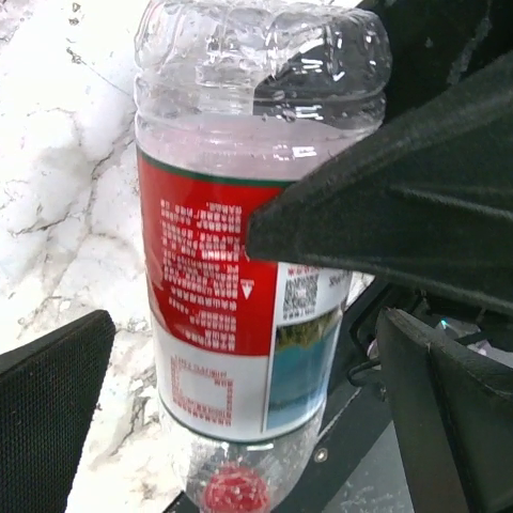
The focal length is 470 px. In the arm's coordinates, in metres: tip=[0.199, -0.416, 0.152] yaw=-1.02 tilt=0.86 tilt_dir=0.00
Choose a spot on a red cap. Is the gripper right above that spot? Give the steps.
Red cap: pixel (237, 488)
Spot straight below the gripper: (243, 319)
Offset right in the picture ≈ 0.003 m
Offset up in the picture ≈ -0.068 m
Picture right, in the arm's axes = (cos(yaw), sin(yaw)) = (cos(-1.02), sin(-1.02)) = (0.523, -0.852)
Picture up, in the arm's axes = (-sin(yaw), cos(yaw)) = (0.852, 0.523)
Move = offset right · picture right + offset up · picture up = 0.003 · (0.523, -0.852) + (-0.068) · (0.852, 0.523) = (-0.056, -0.038) m
Goal = tip + move = (0.199, -0.416) + (-0.056, -0.038) = (0.143, -0.454) m
Distance to move = √((-0.056)² + (-0.038)²) = 0.068 m
Lined up (within 0.02 m)? 0.068 ≥ 0.02, so no
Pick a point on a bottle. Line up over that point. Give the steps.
Bottle: pixel (263, 74)
Spot straight below the gripper: (243, 319)
Offset right in the picture ≈ -0.015 m, ignoring height (the point only appears right of the landing spot because of the viewpoint)
Offset up in the picture ≈ 0.067 m
Picture right, in the arm's axes = (cos(yaw), sin(yaw)) = (cos(-1.02), sin(-1.02)) = (0.523, -0.852)
Picture up, in the arm's axes = (-sin(yaw), cos(yaw)) = (0.852, 0.523)
Move = offset right · picture right + offset up · picture up = -0.015 · (0.523, -0.852) + 0.067 · (0.852, 0.523) = (0.049, 0.048) m
Goal = tip + move = (0.199, -0.416) + (0.049, 0.048) = (0.248, -0.368) m
Distance to move = √(0.049² + 0.048²) = 0.069 m
Lined up before moving (within 0.02 m)? 0.069 ≥ 0.02, so no
